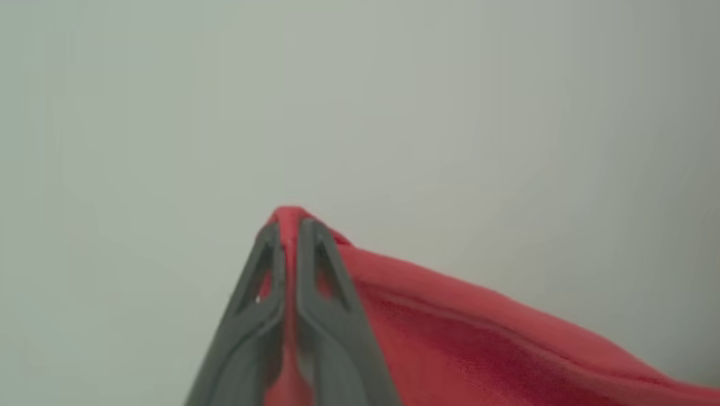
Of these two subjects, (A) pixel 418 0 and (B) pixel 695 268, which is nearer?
(A) pixel 418 0

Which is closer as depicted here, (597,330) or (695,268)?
(597,330)

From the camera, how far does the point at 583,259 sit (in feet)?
1.891

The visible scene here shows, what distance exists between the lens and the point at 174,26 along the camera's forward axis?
405 millimetres

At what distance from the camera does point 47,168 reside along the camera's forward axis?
1.110 feet

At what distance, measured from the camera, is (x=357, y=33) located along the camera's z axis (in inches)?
17.66

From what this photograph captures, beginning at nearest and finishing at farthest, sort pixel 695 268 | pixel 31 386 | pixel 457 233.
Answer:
pixel 31 386, pixel 457 233, pixel 695 268

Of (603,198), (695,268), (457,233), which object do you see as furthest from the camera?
(695,268)

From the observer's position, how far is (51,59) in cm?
36.3

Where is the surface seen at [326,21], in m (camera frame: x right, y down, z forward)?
(-0.030, -0.157, 0.438)

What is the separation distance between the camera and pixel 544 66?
1.803ft

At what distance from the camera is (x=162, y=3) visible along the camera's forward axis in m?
0.410

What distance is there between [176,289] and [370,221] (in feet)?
0.591

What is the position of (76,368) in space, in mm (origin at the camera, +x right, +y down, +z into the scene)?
(-218, 129, 351)

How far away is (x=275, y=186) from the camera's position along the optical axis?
16.29 inches

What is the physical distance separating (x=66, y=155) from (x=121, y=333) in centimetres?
14.4

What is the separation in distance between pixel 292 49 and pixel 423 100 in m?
0.130

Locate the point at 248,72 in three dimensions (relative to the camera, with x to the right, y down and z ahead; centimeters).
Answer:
(-9.2, -10.8, 40.7)

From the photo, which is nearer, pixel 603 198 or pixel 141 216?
pixel 141 216

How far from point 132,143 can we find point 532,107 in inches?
15.25

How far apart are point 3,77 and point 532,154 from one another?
0.485 meters

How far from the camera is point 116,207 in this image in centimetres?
36.0

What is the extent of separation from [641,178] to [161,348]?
54.6 centimetres
